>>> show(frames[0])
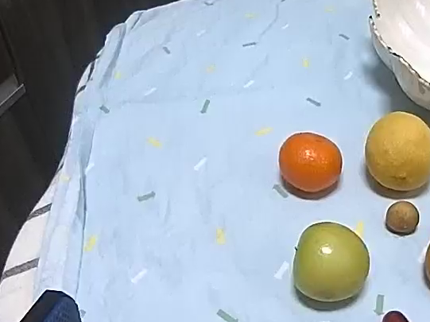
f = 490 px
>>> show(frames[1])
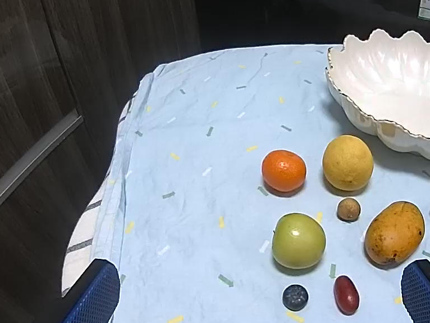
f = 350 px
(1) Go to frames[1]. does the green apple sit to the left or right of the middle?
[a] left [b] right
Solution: b
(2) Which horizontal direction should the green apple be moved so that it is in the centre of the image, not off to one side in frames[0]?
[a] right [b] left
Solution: b
